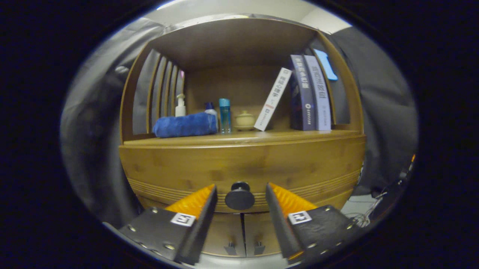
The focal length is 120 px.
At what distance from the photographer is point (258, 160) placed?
0.175 meters

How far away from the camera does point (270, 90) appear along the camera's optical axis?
1.658 ft

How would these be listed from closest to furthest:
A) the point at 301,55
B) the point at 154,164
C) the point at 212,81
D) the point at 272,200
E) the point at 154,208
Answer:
the point at 154,208, the point at 272,200, the point at 154,164, the point at 301,55, the point at 212,81

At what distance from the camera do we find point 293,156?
0.175 m

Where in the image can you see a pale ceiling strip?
(239, 7)

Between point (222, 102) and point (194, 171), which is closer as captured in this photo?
point (194, 171)

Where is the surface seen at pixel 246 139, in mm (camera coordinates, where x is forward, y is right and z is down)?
(180, 5, 0)

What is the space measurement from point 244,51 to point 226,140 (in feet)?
1.465

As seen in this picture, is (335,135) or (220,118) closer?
(335,135)

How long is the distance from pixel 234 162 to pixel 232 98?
41.6 cm

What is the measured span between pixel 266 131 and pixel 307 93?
6.64 inches

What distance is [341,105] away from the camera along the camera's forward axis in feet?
1.833

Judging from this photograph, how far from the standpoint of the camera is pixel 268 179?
17.9 cm

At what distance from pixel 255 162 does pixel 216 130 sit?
0.619 feet

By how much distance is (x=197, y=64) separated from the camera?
434 mm

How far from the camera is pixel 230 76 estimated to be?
49.8 centimetres

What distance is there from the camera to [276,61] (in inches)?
17.41

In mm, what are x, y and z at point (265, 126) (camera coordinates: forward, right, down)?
(361, 68, -45)
